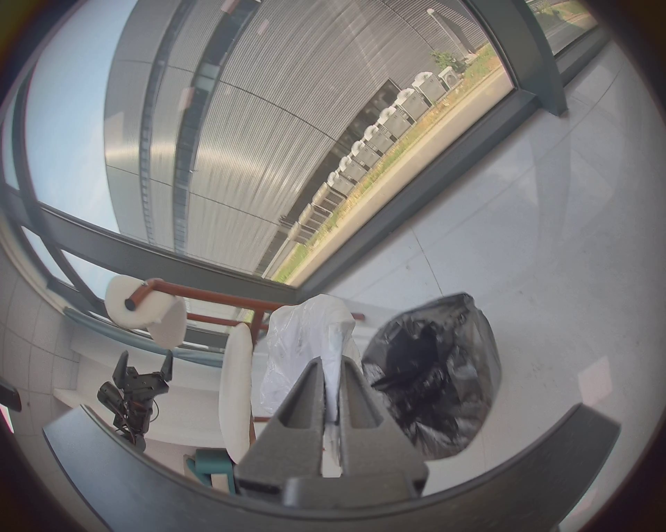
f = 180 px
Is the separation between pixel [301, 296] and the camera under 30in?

no

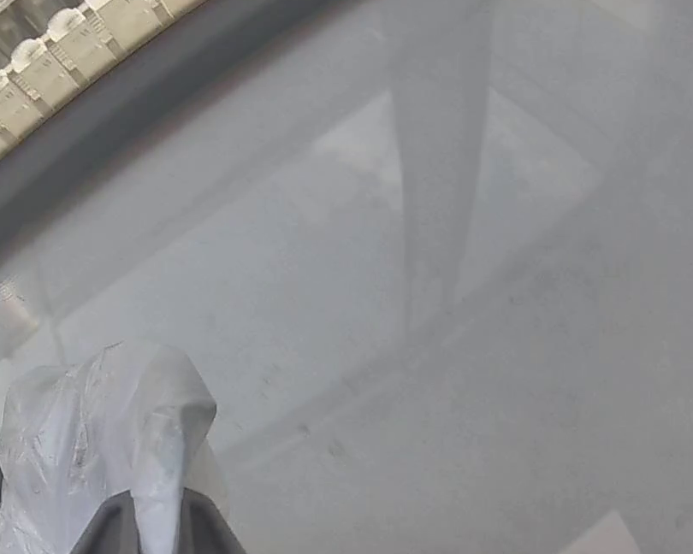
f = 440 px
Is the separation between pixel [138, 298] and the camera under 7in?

no

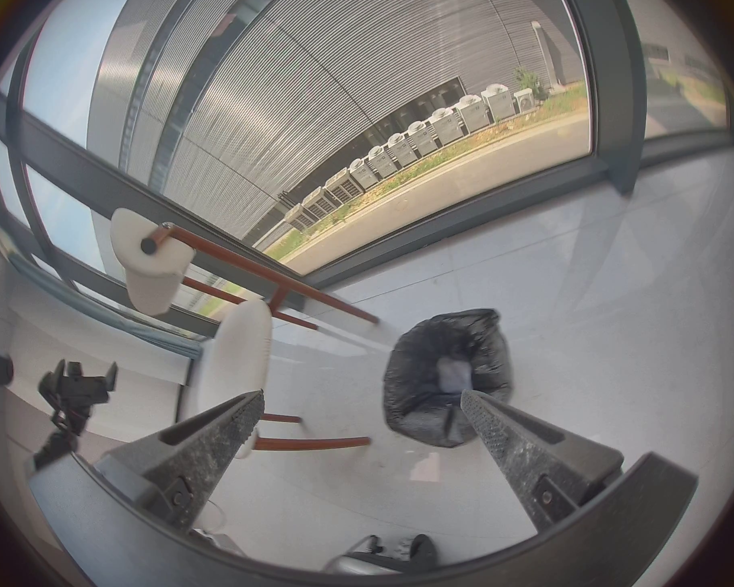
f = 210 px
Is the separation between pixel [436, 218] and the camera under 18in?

no

